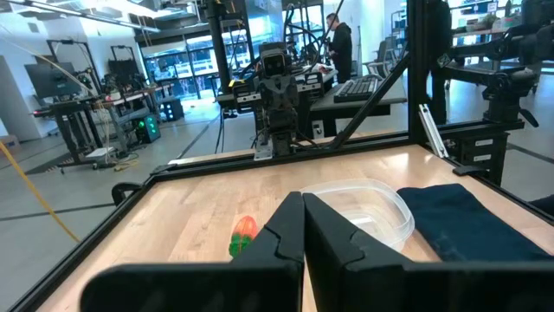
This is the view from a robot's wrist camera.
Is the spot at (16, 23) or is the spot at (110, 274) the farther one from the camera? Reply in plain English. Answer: Probably the spot at (16, 23).
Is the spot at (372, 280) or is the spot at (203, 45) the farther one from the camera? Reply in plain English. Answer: Probably the spot at (203, 45).
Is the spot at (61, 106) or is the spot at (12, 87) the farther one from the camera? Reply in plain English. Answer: Probably the spot at (12, 87).
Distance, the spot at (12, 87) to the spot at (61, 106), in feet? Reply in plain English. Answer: Approximately 6.4 feet.
